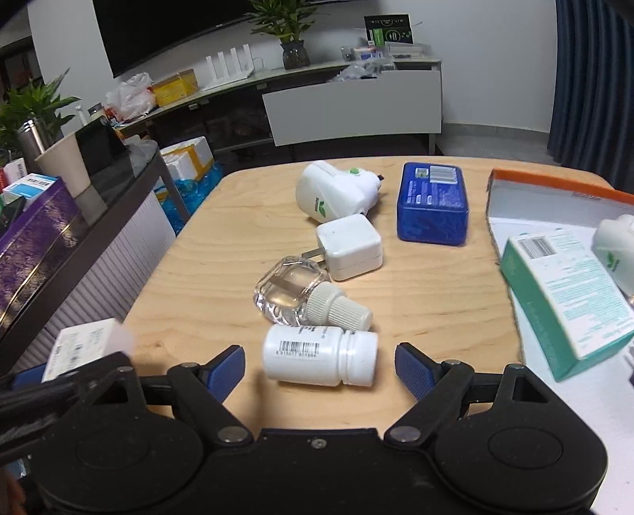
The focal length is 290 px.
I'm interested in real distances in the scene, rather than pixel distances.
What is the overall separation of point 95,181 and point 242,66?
1054 millimetres

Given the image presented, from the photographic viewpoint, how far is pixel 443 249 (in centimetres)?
21.8

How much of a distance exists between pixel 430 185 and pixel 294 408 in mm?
199

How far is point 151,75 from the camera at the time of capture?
1.108 meters

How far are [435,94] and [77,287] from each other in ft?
3.438

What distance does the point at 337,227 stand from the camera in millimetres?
213

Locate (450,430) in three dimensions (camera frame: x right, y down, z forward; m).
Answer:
(0.029, 0.033, 0.054)

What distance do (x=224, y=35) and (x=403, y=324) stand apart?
58.55 inches

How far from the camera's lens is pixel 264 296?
185 millimetres

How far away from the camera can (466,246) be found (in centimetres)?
21.7

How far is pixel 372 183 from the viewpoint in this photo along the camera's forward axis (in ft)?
0.793

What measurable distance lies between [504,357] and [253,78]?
4.051 feet

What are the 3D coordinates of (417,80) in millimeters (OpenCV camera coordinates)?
(318, -632, 752)

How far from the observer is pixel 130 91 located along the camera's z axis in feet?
3.062

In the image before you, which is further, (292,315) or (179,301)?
(179,301)

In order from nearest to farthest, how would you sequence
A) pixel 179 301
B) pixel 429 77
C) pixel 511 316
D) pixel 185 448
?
pixel 185 448 → pixel 511 316 → pixel 179 301 → pixel 429 77

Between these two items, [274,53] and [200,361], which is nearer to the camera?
[200,361]

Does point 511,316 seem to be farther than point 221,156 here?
No

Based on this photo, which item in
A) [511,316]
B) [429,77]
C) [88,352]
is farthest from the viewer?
[429,77]

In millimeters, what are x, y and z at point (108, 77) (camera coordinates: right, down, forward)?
(-1215, -1158, 1077)

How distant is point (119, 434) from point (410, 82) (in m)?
1.029

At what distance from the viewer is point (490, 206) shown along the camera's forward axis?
22.3 cm

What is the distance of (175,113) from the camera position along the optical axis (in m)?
0.998
